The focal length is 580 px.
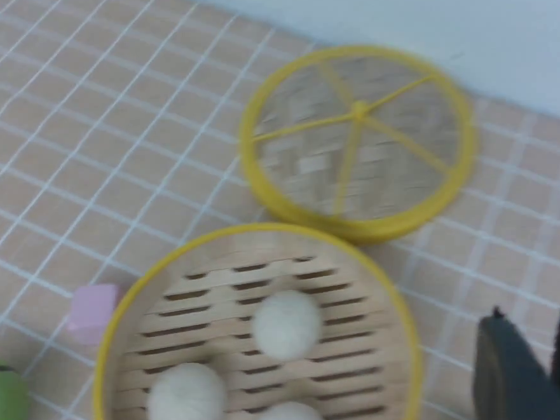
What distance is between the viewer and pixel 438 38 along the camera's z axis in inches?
21.28

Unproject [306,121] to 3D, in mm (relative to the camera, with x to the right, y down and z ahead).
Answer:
(25, -86, 558)

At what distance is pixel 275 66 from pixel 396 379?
1.217 feet

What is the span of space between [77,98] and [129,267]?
21.9cm

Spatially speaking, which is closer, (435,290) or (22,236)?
(435,290)

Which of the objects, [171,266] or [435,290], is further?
[435,290]

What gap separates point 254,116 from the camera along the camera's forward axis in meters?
0.565

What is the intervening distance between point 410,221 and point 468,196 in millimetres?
73

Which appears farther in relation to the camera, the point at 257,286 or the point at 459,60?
the point at 459,60

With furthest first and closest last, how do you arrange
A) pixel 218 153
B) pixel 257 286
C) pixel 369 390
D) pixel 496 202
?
1. pixel 218 153
2. pixel 496 202
3. pixel 257 286
4. pixel 369 390

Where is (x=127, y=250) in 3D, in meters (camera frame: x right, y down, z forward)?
(-0.138, 0.037, 0.531)

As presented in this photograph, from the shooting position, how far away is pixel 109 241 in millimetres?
537

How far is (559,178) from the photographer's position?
1.766ft

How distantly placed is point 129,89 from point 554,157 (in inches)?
17.43

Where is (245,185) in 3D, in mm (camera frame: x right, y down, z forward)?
(-34, -24, 559)

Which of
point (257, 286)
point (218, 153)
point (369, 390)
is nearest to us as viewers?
point (369, 390)

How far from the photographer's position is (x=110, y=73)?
64.8cm

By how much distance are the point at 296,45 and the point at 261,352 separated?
364 millimetres

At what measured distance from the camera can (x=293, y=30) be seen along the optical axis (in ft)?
2.089

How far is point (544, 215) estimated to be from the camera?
519mm

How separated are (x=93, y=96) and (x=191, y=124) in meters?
0.116

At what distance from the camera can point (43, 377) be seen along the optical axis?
18.74 inches

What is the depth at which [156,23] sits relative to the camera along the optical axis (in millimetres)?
684
